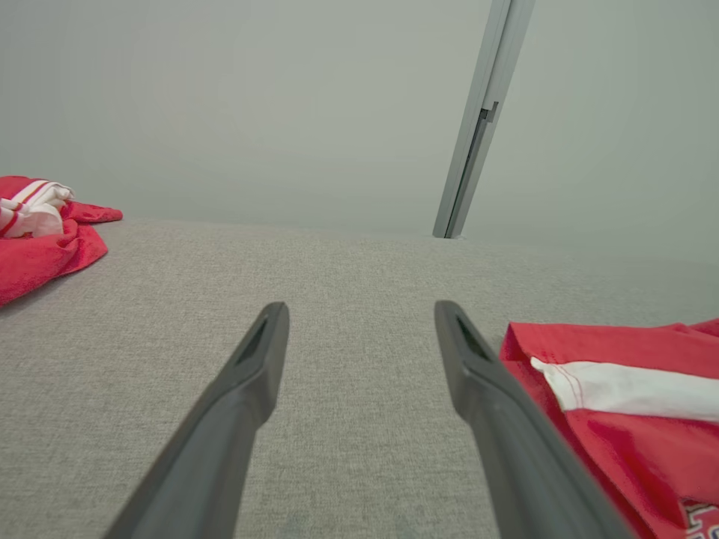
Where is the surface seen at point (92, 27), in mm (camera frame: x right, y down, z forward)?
(-378, -342, 504)

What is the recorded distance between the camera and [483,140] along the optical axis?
66.8 centimetres

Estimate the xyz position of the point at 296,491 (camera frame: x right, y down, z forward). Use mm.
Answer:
(-28, 100, 167)

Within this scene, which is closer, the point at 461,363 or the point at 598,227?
the point at 461,363

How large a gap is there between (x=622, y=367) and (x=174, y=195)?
0.676 m

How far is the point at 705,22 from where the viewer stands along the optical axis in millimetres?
569

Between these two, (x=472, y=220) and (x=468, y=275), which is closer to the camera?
(x=468, y=275)

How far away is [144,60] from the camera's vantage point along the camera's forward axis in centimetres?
53.4

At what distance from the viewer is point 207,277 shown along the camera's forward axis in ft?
0.982

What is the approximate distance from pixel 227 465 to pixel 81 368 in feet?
0.648

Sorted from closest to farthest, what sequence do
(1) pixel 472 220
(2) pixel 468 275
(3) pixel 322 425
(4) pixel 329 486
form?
1. (4) pixel 329 486
2. (3) pixel 322 425
3. (2) pixel 468 275
4. (1) pixel 472 220

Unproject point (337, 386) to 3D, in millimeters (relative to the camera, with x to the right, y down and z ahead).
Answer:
(-13, 68, 217)

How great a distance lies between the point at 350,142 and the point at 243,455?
0.617m

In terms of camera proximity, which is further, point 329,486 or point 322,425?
point 322,425

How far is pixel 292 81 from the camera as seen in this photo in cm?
57.3

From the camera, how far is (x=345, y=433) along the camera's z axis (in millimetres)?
193

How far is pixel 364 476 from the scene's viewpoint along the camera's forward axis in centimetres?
17.6

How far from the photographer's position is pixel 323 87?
0.584m

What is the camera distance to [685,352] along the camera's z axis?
206mm

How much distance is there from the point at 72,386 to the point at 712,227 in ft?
3.683

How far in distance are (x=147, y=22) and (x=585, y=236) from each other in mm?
885

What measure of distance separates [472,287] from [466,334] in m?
0.254

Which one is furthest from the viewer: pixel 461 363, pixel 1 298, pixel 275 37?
pixel 275 37
